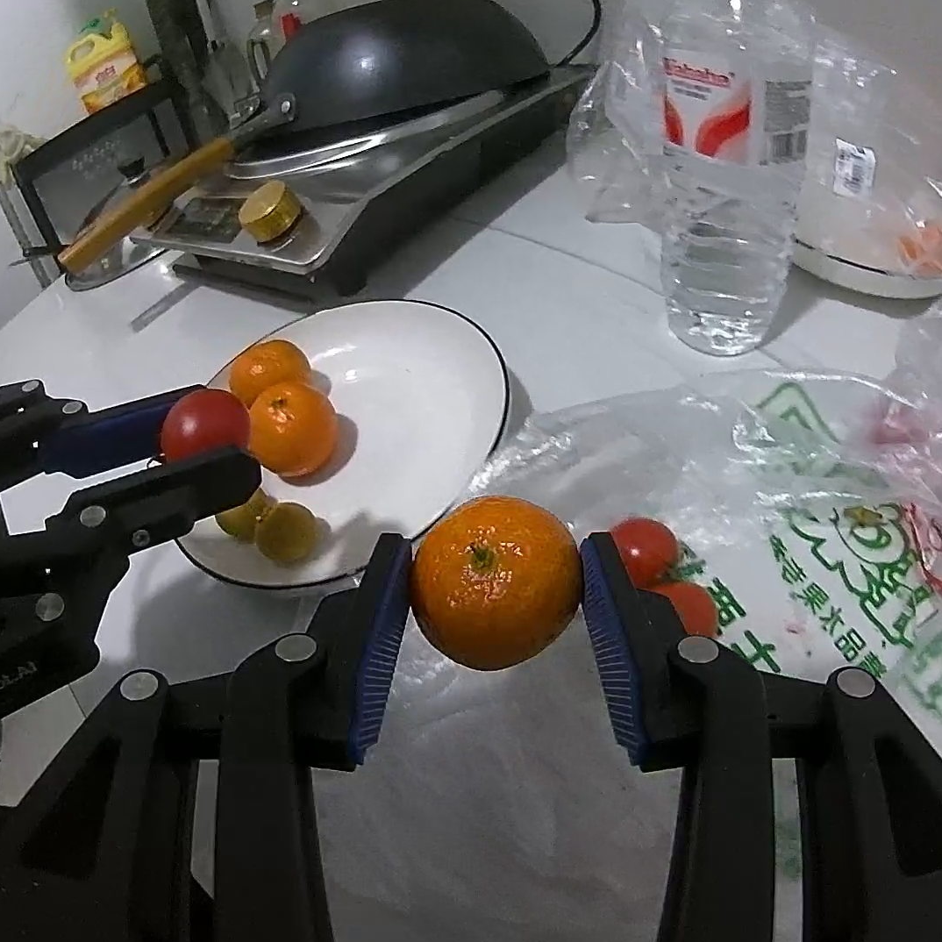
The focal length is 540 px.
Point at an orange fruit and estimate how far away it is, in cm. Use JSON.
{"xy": [494, 581], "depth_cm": 10.4}
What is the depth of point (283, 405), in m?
0.23
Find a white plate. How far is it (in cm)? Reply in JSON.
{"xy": [411, 379], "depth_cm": 28.5}
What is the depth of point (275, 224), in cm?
29.9
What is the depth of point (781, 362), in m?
0.26
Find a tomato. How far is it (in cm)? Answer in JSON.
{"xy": [206, 418], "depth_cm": 13.2}
